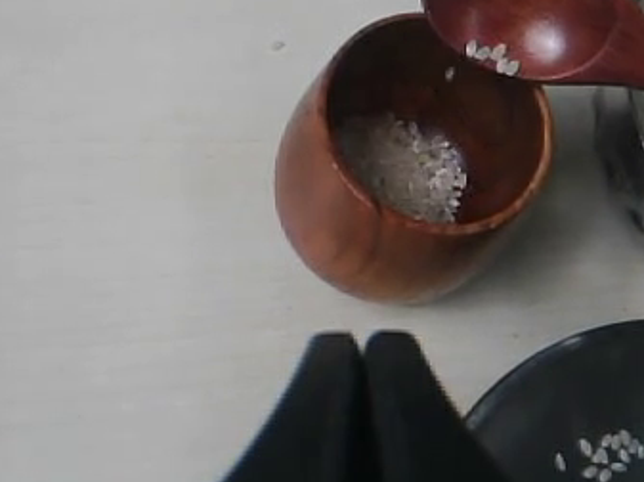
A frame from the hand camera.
In the gripper's forward direction, the gap from the tips to the brown wooden cup at (337, 219) measures 12.4 cm.
The arm's lateral step to align the jaws with the brown wooden cup at (337, 219) is 0.5 cm left.
